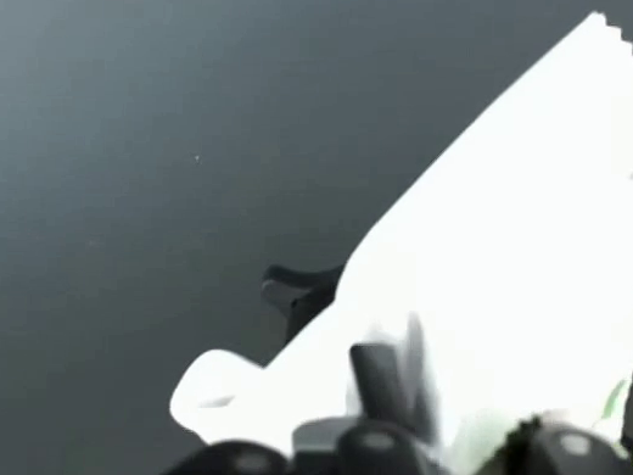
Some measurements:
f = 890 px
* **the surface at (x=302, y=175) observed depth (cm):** 43.0
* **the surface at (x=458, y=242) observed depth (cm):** 15.6
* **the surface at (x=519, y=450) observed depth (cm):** 14.0
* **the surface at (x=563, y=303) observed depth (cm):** 15.3
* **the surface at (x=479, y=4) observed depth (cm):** 40.0
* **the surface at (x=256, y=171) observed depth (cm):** 43.0
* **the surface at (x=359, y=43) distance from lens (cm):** 40.8
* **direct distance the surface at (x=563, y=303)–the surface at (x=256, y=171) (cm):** 28.9
